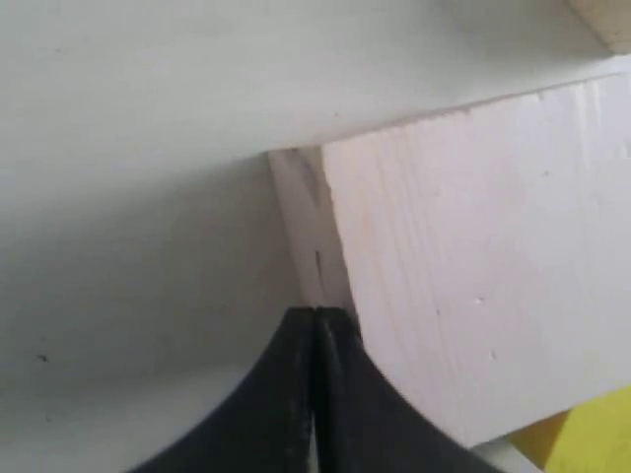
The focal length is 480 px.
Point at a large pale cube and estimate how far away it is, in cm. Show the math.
Location: (473, 256)
Endpoints: (449, 113), (520, 427)
Size in the image = √((520 - 449)² + (427 - 113)²) = 322 px
True size ≈ 7.4 cm
Distance = focal length × true size / size in the image = 480 × 7.4 / 322 = 11.0 cm
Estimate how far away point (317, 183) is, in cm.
10.4
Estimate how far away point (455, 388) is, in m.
0.108
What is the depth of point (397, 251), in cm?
10.0
